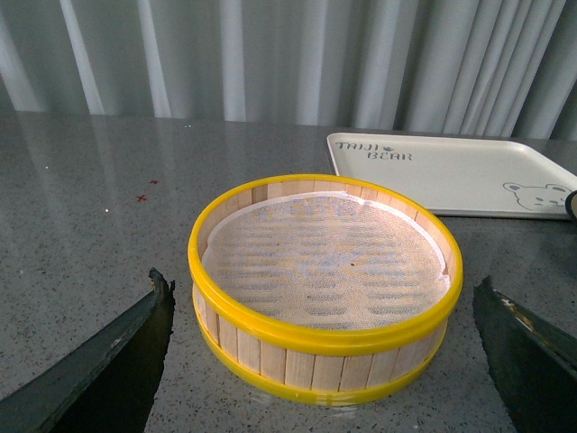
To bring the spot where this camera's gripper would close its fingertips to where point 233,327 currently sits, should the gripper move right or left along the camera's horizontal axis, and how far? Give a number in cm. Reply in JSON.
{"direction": "left", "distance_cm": 4.3}

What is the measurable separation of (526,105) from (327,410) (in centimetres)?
78.1

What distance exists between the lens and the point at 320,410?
9.37 inches

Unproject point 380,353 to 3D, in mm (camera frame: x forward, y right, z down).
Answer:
(214, 55, 78)

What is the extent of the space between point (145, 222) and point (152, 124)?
0.36m

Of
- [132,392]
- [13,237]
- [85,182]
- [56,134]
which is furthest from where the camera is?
[56,134]

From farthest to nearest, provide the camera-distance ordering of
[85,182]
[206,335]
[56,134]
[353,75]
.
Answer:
[353,75], [56,134], [85,182], [206,335]

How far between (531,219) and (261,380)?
1.388 feet

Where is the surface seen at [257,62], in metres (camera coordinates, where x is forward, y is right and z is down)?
(0.687, -0.059, -0.306)

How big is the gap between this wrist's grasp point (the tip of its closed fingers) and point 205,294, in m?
0.16

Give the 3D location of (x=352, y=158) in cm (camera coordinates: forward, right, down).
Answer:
(61.4, 10.9, -10.9)

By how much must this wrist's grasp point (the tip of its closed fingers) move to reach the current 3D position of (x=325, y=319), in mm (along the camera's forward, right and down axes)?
(171, 19, 52)

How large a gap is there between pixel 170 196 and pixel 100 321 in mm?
214

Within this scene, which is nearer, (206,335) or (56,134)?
(206,335)

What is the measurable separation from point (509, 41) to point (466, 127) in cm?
16.9

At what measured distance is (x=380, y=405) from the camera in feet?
0.80

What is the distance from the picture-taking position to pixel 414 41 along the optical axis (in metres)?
0.67

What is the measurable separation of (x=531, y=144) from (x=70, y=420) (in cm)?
88.1

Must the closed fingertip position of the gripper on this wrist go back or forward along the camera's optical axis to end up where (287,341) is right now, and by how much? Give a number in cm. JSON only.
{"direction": "forward", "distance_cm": 10.7}

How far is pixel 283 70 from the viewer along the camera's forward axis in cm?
71.0

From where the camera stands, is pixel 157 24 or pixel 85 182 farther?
pixel 157 24

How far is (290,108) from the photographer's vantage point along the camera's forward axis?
29.58 inches

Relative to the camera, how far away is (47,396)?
0.06 metres

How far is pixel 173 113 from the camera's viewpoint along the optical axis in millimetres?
737

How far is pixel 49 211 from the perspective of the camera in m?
0.43

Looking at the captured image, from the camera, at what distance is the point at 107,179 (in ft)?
1.65

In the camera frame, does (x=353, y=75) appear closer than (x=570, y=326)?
No
